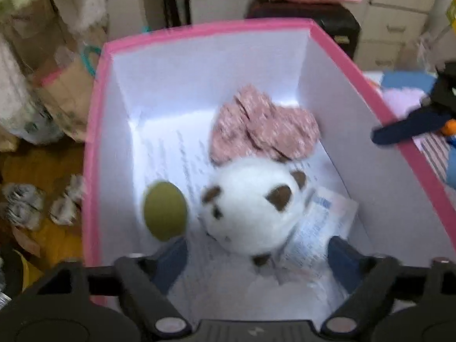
I need the actual distance from the white panda plush at (254, 200) to the green ball at (165, 207), not the on-screen one. Use cm. Answer: 7.1 cm
Before I pick it up, is the white panda plush wider than 10 cm? Answer: no
Looking at this photo, what's the depth of the white panda plush (cm)? Answer: 18.3 cm
What's the depth to the green ball (cm)? Answer: 20.8 cm
